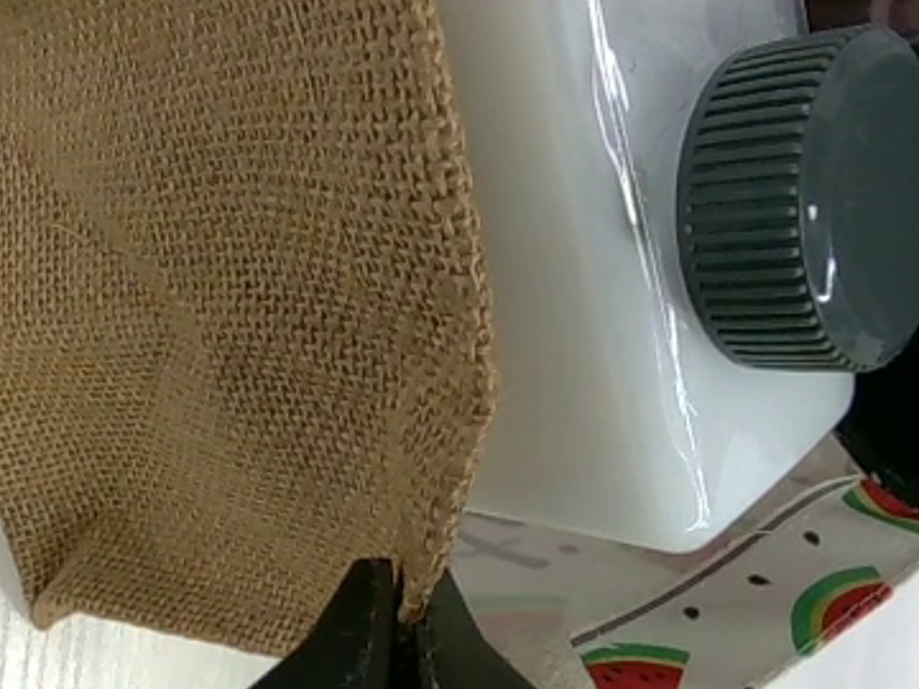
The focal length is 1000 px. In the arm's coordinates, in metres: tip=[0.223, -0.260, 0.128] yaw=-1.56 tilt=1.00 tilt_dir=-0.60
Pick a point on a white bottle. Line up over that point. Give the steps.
White bottle: pixel (598, 8)
Spot straight below the gripper: (83, 500)
Error right in the image: about -0.015 m (measured parallel to the ground, though from here the point appears right of the landing spot)
Error up in the image: about 0.068 m
Image right, in the arm's axes = (cos(yaw), sin(yaw)) = (cos(-1.56), sin(-1.56)) = (0.011, -1.000)
Image up, in the arm's axes = (-sin(yaw), cos(yaw)) = (1.000, 0.011)
Move = error right * image right + error up * image up = -0.015 * (0.011, -1.000) + 0.068 * (1.000, 0.011) = (0.068, 0.016) m
Target = tip + move = (0.223, -0.260) + (0.068, 0.016) = (0.291, -0.244) m
Distance to move = sqrt(0.068^2 + 0.016^2) = 0.070 m
Lined up before the move (within 0.02 m)? 0.070 >= 0.02, so no
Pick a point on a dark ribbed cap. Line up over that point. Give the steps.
Dark ribbed cap: pixel (815, 195)
Spot straight below the gripper: (83, 500)
Error right in the image: about 0.000 m
Error up in the image: about 0.050 m
Image right, in the arm's axes = (cos(yaw), sin(yaw)) = (cos(-1.56), sin(-1.56)) = (0.011, -1.000)
Image up, in the arm's axes = (-sin(yaw), cos(yaw)) = (1.000, 0.011)
Move = error right * image right + error up * image up = 0.000 * (0.011, -1.000) + 0.050 * (1.000, 0.011) = (0.050, 0.001) m
Target = tip + move = (0.223, -0.260) + (0.050, 0.001) = (0.273, -0.259) m
Distance to move = sqrt(0.050^2 + 0.001^2) = 0.050 m
Lined up before the move (within 0.02 m)? 0.050 >= 0.02, so no
